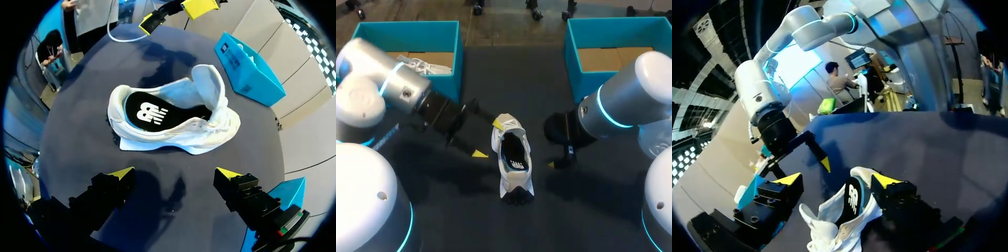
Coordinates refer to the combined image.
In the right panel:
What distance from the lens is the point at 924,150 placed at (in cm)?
24.4

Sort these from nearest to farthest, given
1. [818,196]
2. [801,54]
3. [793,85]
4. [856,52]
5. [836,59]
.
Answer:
[818,196], [801,54], [793,85], [856,52], [836,59]

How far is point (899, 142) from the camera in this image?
321mm

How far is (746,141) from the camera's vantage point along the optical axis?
1.766m

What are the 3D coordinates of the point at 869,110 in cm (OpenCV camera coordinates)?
(33.1, -17.3, 126.1)

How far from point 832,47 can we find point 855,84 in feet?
3.871

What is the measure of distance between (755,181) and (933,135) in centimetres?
90.0

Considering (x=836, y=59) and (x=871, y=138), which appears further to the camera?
(x=836, y=59)

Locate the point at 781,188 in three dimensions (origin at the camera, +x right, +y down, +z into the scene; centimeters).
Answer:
(-4.0, 4.3, 6.5)

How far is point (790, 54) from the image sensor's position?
1.454 m

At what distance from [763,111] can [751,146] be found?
7.688ft

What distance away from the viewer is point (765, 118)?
0.210 metres

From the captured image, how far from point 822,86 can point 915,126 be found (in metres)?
2.041

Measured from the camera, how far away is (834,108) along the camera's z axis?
1.936m

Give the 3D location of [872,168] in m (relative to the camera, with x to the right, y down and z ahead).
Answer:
(0.097, 0.123, 0.315)

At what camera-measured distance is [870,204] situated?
160mm

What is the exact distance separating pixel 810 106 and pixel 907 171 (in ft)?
6.997

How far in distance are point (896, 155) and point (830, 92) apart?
1909 millimetres

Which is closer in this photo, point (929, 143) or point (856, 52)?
point (929, 143)

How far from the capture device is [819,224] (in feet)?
0.371

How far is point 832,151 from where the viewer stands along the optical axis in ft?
1.644

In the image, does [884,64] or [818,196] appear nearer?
[818,196]

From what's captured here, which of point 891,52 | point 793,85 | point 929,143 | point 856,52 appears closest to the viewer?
point 929,143
